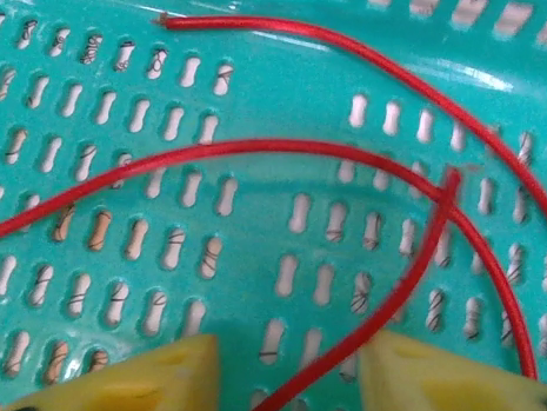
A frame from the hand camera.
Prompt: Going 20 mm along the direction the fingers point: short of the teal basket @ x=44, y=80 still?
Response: yes

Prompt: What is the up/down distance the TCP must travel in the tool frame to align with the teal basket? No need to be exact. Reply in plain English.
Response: You need 46 mm up.

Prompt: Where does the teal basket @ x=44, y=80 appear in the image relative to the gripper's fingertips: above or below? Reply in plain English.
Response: In the image, the teal basket @ x=44, y=80 is above the gripper's fingertips.

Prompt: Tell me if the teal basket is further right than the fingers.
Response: no

